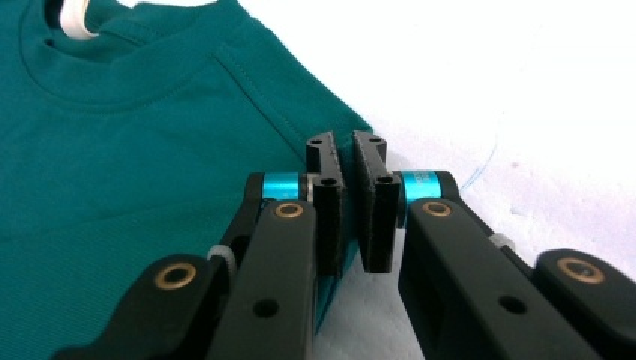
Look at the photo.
[request] Check: point 168,113 nearer than 10 in to camera?
[reply] yes
[request] How far away from the viewer does point 404,57 sit? Tell me briefly.
[reply] Approximately 5.1 in.
[request] Where along the depth axis is point 453,36, counting from the camera? Tell me briefly.
[reply] I'd estimate 5.1 in.
